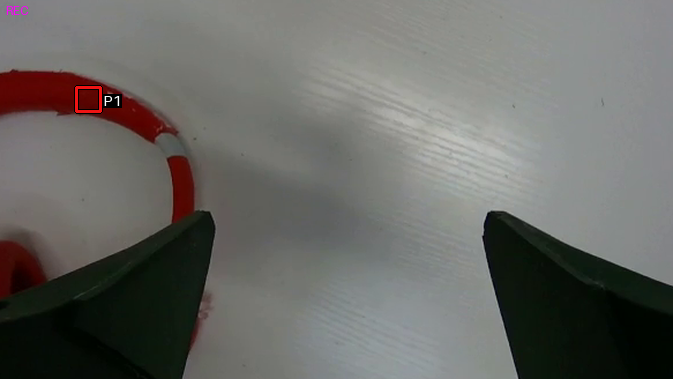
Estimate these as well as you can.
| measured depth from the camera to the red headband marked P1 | 26.9 cm. |
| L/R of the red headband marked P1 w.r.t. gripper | Left. |
